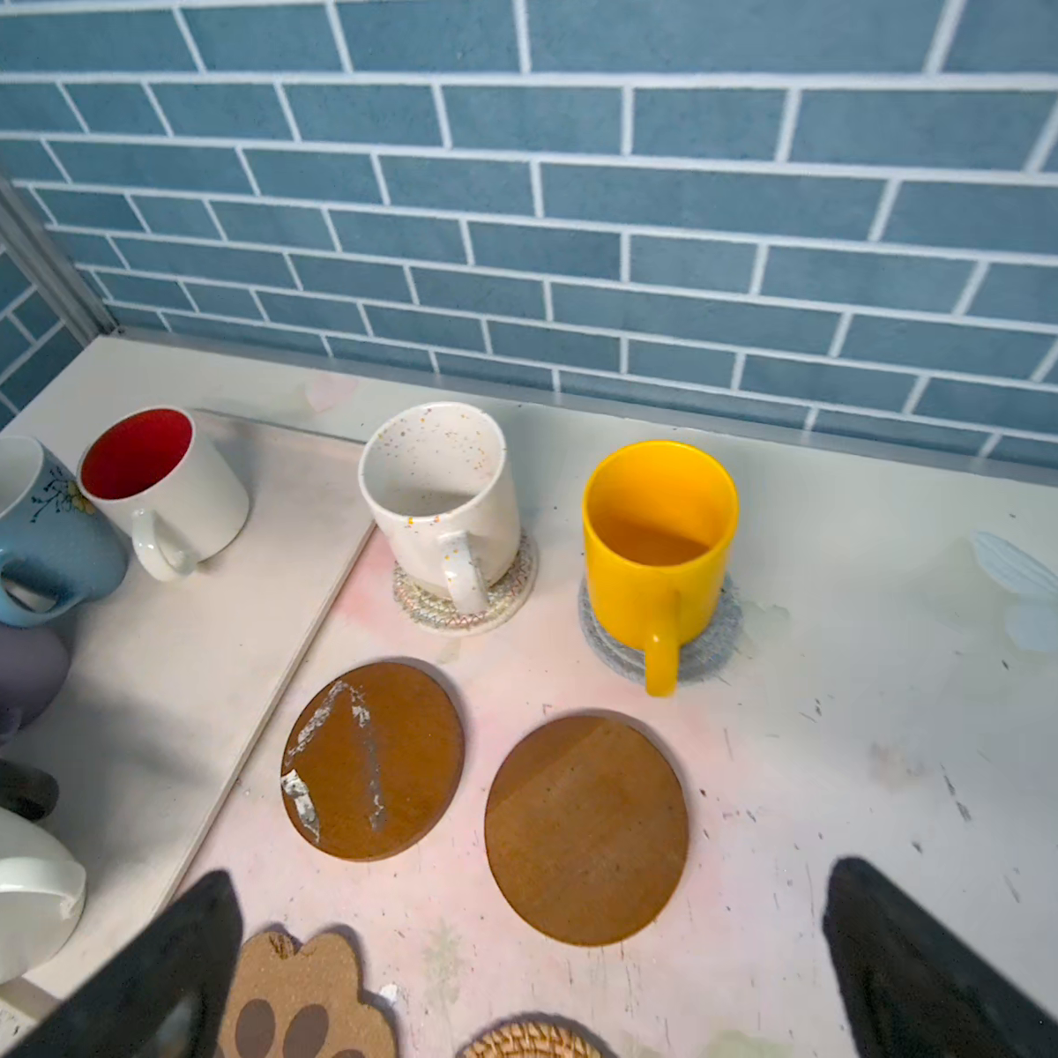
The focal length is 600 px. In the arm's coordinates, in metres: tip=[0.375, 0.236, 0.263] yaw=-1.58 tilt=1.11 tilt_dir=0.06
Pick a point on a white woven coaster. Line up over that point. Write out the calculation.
White woven coaster: pixel (512, 599)
Spot straight below the gripper: (589, 985)
Offset right in the image ~ -0.037 m
Offset up in the image ~ 0.204 m
Image right, in the arm's axes = (cos(yaw), sin(yaw)) = (cos(-1.58), sin(-1.58)) = (-0.009, -1.000)
Image up, in the arm's axes = (-sin(yaw), cos(yaw)) = (1.000, -0.009)
Move = offset right * image right + offset up * image up = -0.037 * (-0.009, -1.000) + 0.204 * (1.000, -0.009) = (0.204, 0.035) m
Goal = tip + move = (0.375, 0.236) + (0.204, 0.035) = (0.579, 0.271) m
Distance to move = sqrt(0.204**2 + 0.035**2) = 0.207 m
Lined up to begin with (within 0.02 m)? 0.207 >= 0.02, so no
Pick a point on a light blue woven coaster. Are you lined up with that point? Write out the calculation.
Light blue woven coaster: pixel (710, 640)
Spot straight below the gripper: (589, 985)
Offset right in the image ~ 0.088 m
Offset up in the image ~ 0.166 m
Image right, in the arm's axes = (cos(yaw), sin(yaw)) = (cos(-1.58), sin(-1.58)) = (-0.009, -1.000)
Image up, in the arm's axes = (-sin(yaw), cos(yaw)) = (1.000, -0.009)
Move = offset right * image right + offset up * image up = 0.088 * (-0.009, -1.000) + 0.166 * (1.000, -0.009) = (0.165, -0.089) m
Goal = tip + move = (0.375, 0.236) + (0.165, -0.089) = (0.540, 0.147) m
Distance to move = sqrt(0.165**2 + (-0.089)**2) = 0.187 m
Lined up (within 0.02 m)? 0.187 >= 0.02, so no
